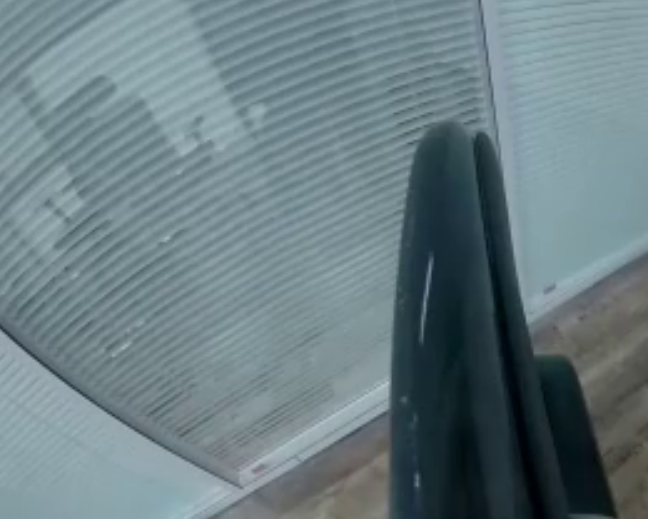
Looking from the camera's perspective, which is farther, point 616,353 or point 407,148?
point 616,353

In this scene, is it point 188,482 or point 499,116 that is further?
point 188,482

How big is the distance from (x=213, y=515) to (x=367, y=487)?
60.1 centimetres

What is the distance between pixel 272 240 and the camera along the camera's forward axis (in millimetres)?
846

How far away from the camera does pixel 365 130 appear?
2.524ft

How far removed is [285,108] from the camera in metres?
0.72

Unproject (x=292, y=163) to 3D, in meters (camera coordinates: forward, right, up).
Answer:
(0.777, -0.063, 0.182)

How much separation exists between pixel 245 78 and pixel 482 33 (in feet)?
1.47

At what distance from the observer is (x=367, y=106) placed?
74.5 cm

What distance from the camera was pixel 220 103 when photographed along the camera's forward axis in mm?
700

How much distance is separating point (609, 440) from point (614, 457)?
0.06 m

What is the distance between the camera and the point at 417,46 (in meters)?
0.70

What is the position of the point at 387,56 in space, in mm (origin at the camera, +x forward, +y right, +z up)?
(702, 91, 382)

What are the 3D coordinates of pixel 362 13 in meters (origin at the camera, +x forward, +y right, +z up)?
(0.658, 0.034, 0.434)

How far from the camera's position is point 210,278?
85.3cm

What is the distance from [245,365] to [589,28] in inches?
45.32

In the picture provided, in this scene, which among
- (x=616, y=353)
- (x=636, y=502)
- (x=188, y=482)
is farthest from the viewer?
(x=188, y=482)

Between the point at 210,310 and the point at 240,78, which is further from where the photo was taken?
the point at 210,310

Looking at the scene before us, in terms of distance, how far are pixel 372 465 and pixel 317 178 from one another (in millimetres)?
838

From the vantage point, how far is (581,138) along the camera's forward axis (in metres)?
0.83

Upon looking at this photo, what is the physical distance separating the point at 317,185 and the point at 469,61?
396 mm

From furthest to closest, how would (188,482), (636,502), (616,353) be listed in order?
(188,482), (616,353), (636,502)

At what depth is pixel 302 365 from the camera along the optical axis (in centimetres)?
103.1
